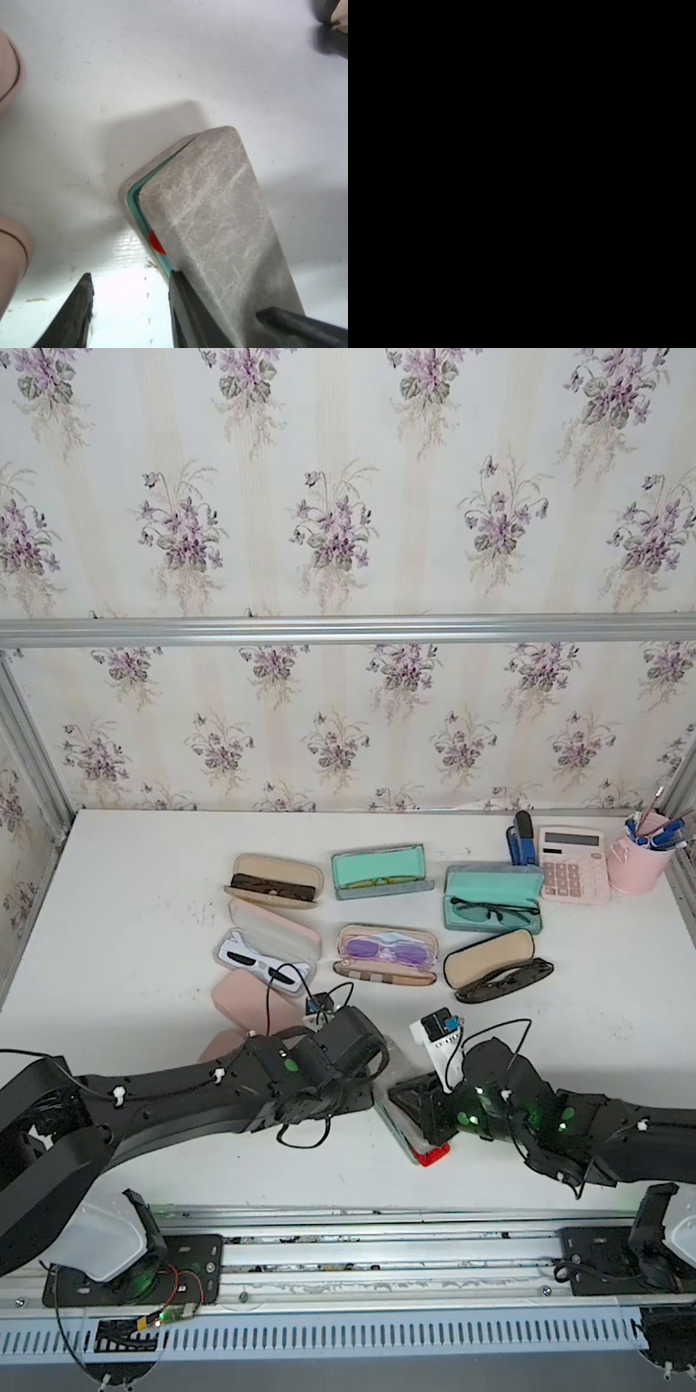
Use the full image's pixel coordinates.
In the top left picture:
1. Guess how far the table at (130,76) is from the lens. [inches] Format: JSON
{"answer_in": 4.4}
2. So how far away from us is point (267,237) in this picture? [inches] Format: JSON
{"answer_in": 5.4}
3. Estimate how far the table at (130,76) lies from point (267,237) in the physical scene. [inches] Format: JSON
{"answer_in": 4.9}
